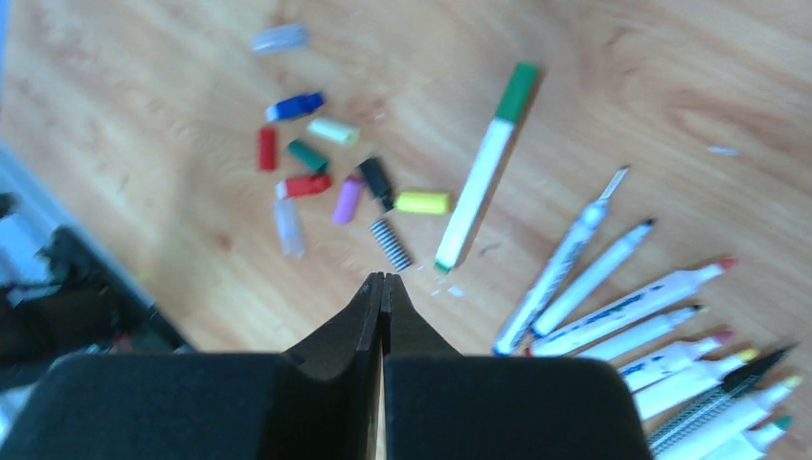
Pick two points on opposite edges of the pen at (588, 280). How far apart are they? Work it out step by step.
True span ~ 8.5 cm
Edges: (535, 333), (653, 218)
Apparent span = sqrt((653 - 535)**2 + (333 - 218)**2) = 165 px
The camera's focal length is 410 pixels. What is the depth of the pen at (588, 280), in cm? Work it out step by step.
Distance from the camera = focal length * true span / apparent span = 410 * 8.5 / 165 = 21.1 cm
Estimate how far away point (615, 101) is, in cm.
20.0
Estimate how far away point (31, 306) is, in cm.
34.9
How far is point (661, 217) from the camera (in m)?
0.200
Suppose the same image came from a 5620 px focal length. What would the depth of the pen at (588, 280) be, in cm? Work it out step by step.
Distance from the camera = focal length * true span / apparent span = 5620 * 8.5 / 165 = 289.5 cm
